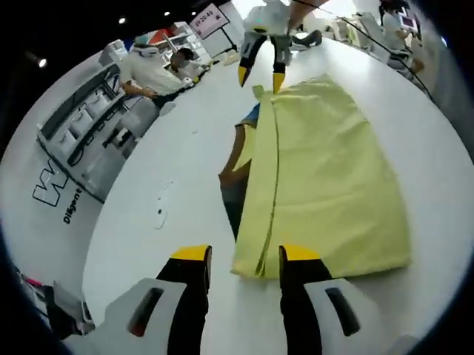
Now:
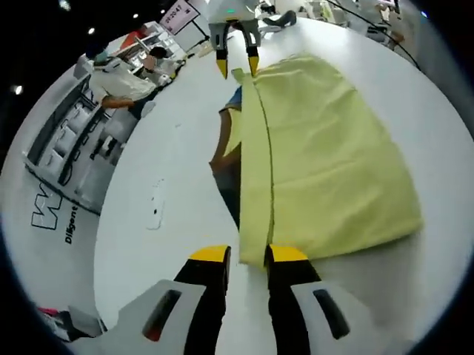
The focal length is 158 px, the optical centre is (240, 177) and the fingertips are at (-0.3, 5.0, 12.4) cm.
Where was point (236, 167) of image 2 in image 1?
[244, 183]
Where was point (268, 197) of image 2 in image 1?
[268, 216]
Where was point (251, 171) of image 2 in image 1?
[256, 189]
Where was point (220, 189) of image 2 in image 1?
[225, 202]
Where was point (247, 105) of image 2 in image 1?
[262, 123]
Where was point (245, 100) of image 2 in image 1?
[261, 119]
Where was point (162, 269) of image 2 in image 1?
[157, 267]
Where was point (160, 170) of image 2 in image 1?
[170, 173]
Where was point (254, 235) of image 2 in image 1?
[251, 248]
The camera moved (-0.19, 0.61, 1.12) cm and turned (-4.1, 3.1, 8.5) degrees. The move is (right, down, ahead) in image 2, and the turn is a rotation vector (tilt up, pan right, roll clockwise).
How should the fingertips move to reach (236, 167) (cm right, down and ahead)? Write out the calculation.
Match in image 1: (244, 183)
Lens distortion: small
With the camera's turn undone = (244, 183) rotated by (4.1, -3.1, -8.5) degrees = (235, 172)
Disparity in y = 172 - 167 = 5 px, too small to triangulate
Depth by eye: about 18.6 cm
Right of the camera = (x - centre x) * depth / focal length = (236 - 240) * 18.6 / 158 = -0.5 cm
Down from the camera = (y - centre y) * depth / focal length = (167 - 177) * 18.6 / 158 = -1.2 cm
From the fingertips = (right, down, depth) - fingertips = (-0.5, -1.2, 18.6) - (-0.3, 5.0, 12.4) = (-0.2, -6.2, 6.2) cm
If I closed now, would that point be between the fingertips? no
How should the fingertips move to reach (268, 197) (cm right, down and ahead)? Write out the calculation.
Match in image 1: (268, 216)
Lens distortion: small
With the camera's turn undone = (268, 216) rotated by (4.1, -3.1, -8.5) degrees = (263, 200)
Disparity in x = 263 - 268 = -5 px, too small to triangulate
Depth by eye: about 14.4 cm
Right of the camera = (x - centre x) * depth / focal length = (268 - 240) * 14.4 / 158 = 2.6 cm
Down from the camera = (y - centre y) * depth / focal length = (197 - 177) * 14.4 / 158 = 1.8 cm
From the fingertips = (right, down, depth) - fingertips = (2.6, 1.8, 14.4) - (-0.3, 5.0, 12.4) = (2.9, -3.2, 2.0) cm
If I closed now, would that point be between the fingertips? no
